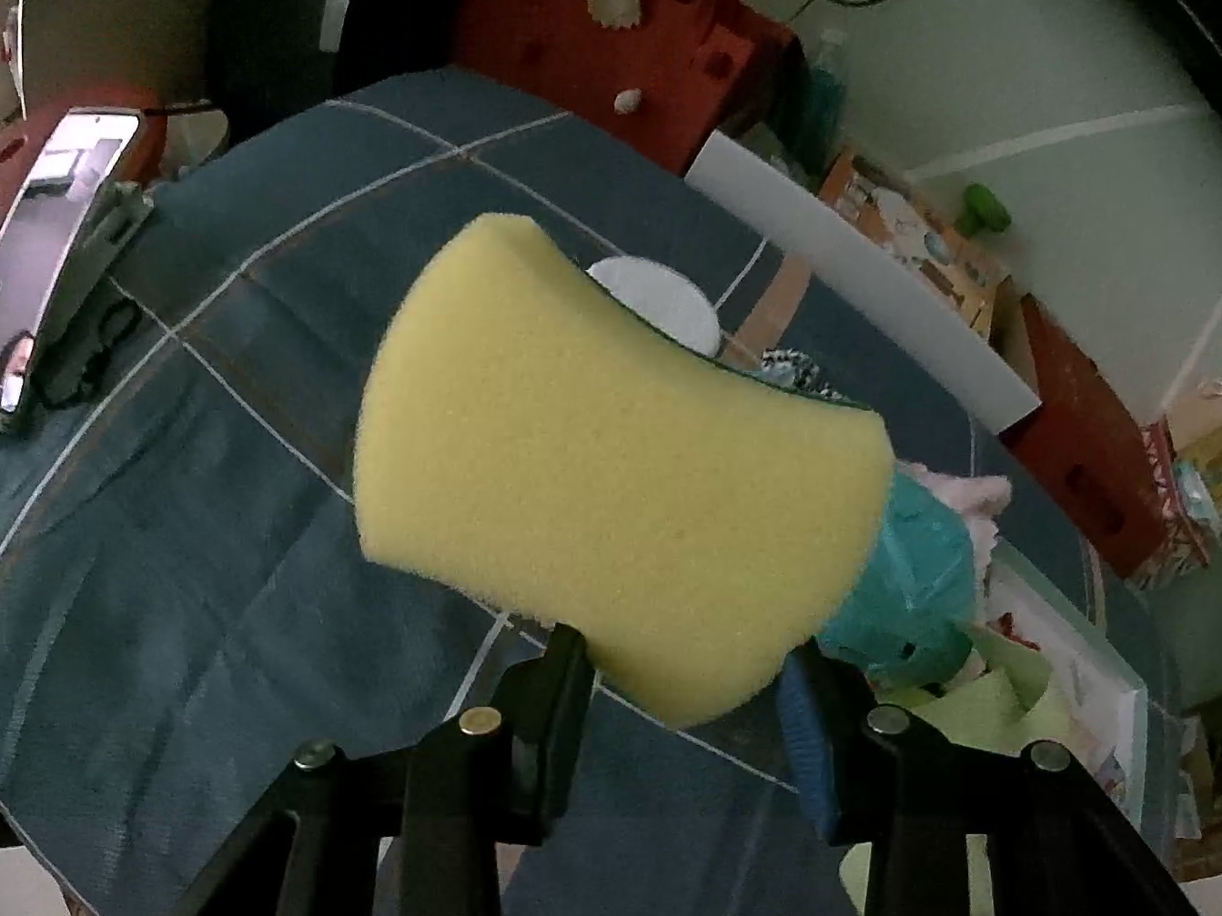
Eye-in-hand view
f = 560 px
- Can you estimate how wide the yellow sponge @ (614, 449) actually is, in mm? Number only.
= 55
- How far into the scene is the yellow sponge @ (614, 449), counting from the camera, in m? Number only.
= 0.089
